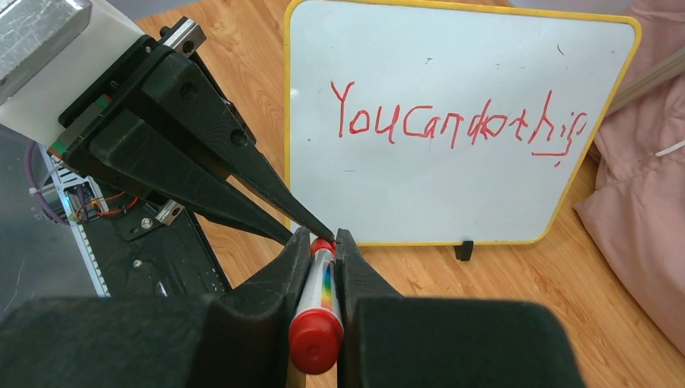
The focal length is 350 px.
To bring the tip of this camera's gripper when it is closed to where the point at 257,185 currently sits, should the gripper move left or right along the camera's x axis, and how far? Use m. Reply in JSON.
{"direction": "left", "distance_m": 0.035}

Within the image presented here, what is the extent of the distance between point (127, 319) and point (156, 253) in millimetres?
458

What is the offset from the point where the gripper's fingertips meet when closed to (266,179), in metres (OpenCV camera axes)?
(-0.031, -0.026, 0.029)

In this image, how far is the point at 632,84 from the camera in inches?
16.89

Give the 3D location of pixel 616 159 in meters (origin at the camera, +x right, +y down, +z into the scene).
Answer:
(0.370, -0.043, 0.459)

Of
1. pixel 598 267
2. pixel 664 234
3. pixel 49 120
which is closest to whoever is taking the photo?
pixel 49 120

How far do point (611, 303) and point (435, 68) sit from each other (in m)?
0.421

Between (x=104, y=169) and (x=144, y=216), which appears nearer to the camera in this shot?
(x=104, y=169)

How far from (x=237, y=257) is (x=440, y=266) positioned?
0.271m

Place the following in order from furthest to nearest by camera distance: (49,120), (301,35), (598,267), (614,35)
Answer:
(598,267) → (614,35) → (301,35) → (49,120)

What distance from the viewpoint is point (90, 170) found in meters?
0.140

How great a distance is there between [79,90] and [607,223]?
22.86 inches

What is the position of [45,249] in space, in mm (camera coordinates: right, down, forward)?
(-362, 71, 424)

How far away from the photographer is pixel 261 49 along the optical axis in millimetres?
578

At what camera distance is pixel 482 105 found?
1.181ft

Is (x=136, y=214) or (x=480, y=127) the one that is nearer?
(x=480, y=127)

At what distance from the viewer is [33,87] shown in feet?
0.378

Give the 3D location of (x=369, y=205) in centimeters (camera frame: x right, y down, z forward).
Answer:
(3.6, 1.6, 41.3)

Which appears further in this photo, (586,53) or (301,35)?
(586,53)

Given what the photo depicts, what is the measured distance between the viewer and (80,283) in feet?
1.356

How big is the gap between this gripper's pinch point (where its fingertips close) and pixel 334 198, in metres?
0.254

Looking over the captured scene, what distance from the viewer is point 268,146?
1.682 feet

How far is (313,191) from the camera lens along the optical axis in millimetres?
395

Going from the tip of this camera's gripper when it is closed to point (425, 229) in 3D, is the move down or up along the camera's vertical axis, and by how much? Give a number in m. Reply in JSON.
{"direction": "down", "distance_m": 0.028}

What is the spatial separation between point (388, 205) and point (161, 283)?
29.2 centimetres

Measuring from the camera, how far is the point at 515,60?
0.339 meters

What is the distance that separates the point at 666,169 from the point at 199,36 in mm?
511
